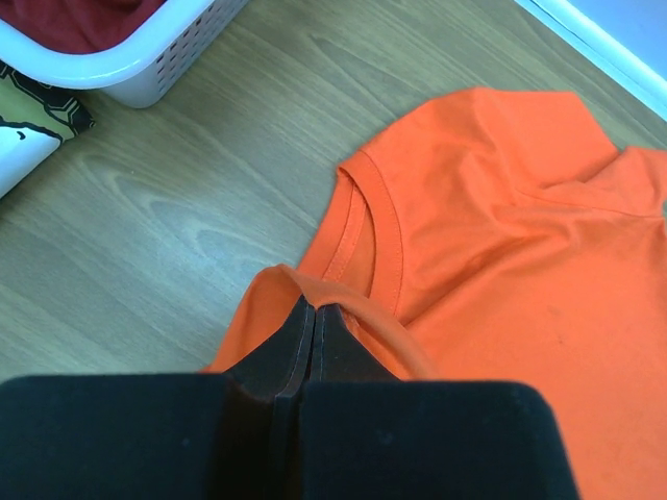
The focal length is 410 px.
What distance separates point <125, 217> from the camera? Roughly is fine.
approx. 0.26 m
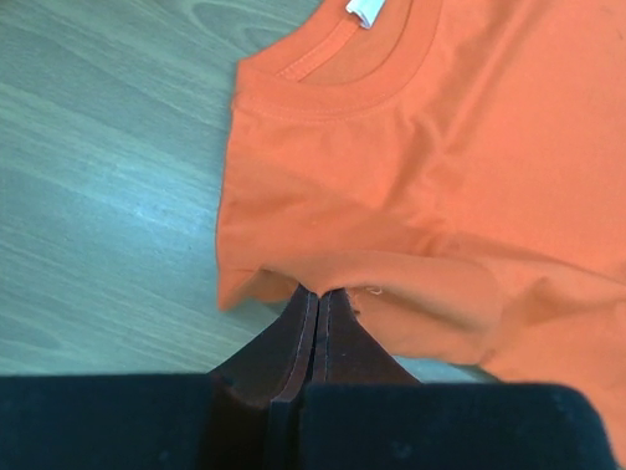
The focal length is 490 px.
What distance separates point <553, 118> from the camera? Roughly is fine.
approx. 0.34 m
